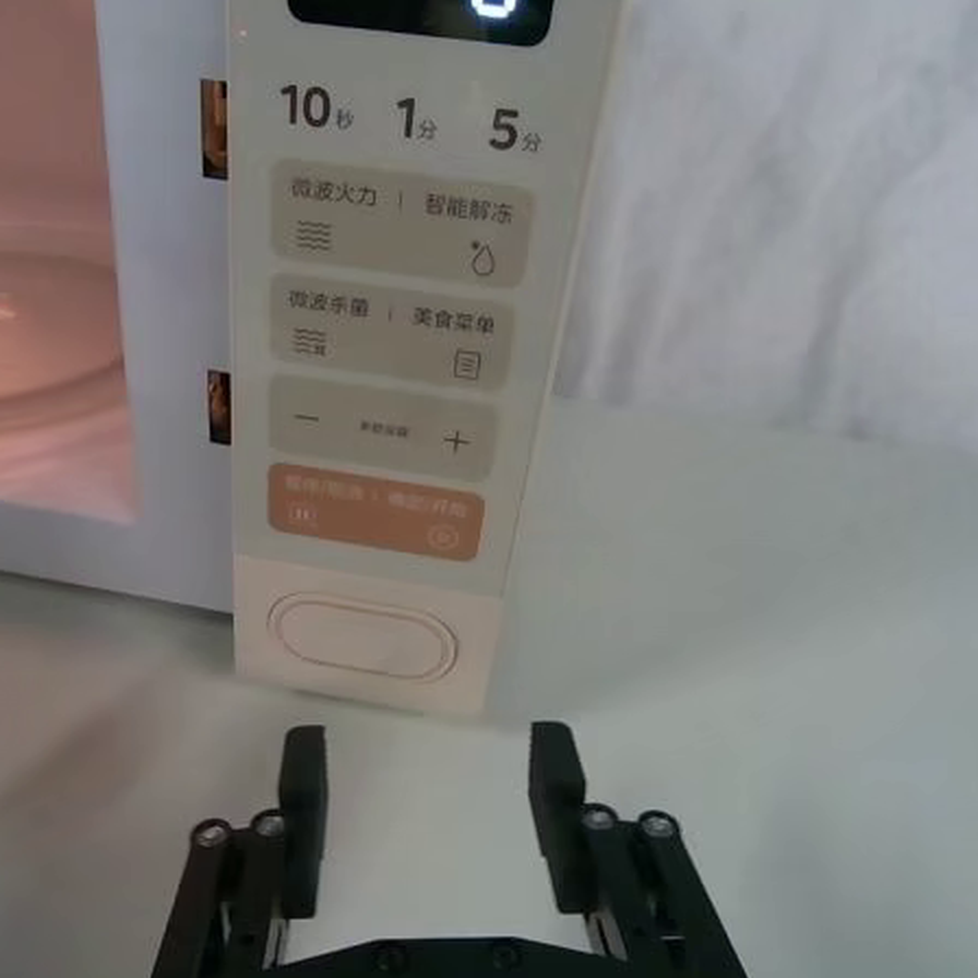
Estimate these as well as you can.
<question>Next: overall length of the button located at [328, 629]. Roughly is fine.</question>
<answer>0.06 meters</answer>
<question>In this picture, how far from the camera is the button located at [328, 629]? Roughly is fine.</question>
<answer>0.26 meters</answer>
